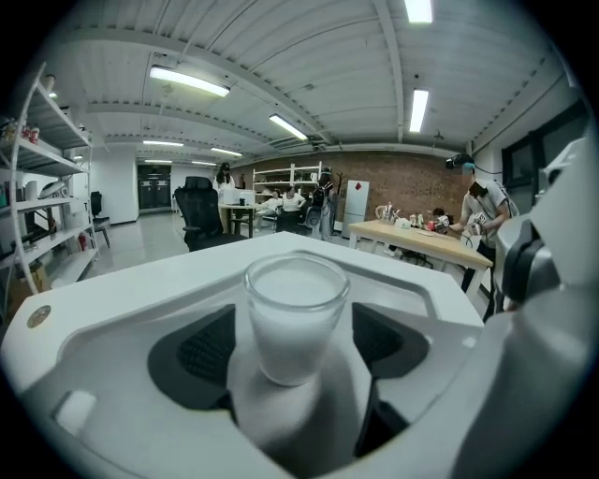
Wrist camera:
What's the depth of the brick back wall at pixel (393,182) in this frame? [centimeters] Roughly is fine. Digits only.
241

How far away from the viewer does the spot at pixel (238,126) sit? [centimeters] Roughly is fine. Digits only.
245

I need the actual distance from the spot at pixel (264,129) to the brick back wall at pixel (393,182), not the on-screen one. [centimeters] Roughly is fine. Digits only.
296

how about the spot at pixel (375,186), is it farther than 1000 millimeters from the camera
yes

